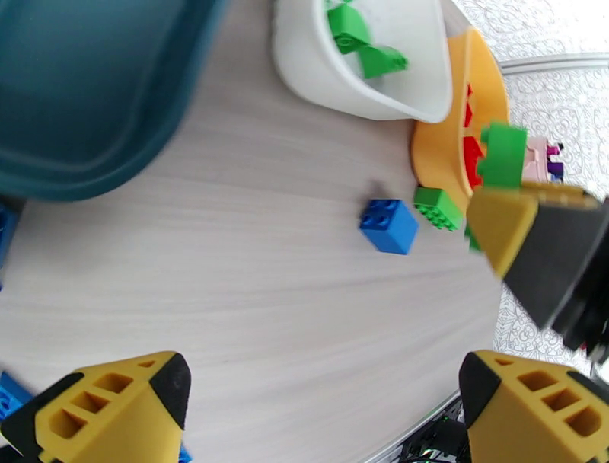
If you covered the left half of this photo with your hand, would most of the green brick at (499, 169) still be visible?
yes
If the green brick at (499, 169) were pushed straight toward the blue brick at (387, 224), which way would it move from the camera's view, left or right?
left
